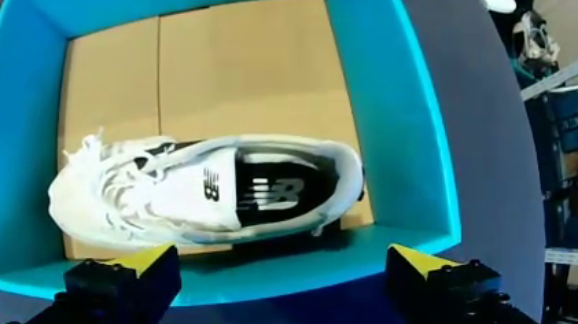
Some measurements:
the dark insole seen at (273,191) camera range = 24.4cm.
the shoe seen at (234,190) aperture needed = 6.9cm.
